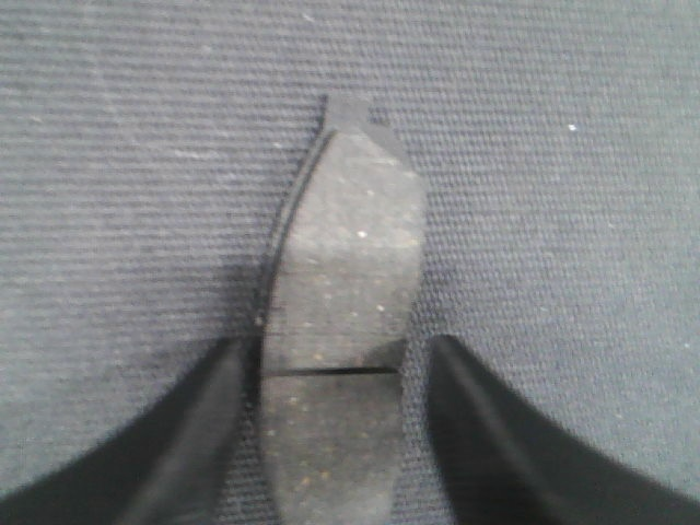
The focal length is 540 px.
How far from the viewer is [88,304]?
126mm

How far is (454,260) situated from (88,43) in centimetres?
10.1

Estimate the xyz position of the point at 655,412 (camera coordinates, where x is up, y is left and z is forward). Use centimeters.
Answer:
(-5.1, -9.4, 16.1)

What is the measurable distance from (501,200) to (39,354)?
0.12 metres

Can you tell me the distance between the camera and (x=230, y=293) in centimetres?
13.2

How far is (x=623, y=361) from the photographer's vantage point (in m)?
0.16

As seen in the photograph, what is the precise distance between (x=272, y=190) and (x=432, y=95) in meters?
0.05

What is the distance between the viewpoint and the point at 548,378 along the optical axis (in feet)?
0.50

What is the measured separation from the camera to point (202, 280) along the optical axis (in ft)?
0.43

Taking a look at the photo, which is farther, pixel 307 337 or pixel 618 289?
pixel 618 289

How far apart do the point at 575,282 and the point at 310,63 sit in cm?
9.2

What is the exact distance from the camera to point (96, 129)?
12.1cm

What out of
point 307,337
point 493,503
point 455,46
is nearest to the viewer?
point 493,503

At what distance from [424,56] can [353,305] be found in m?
0.06

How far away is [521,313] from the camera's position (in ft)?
0.49

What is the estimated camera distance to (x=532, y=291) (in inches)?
5.81

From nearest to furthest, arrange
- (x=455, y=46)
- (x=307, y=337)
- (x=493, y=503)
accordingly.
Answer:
(x=493, y=503), (x=307, y=337), (x=455, y=46)

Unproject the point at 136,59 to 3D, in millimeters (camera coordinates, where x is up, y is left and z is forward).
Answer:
(40, 45, 121)

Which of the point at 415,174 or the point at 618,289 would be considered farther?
the point at 618,289

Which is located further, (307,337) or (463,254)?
(463,254)

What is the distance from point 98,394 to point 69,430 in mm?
11

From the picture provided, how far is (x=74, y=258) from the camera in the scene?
0.408 ft

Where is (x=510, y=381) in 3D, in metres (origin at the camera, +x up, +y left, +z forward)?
(-0.039, -0.048, 0.150)
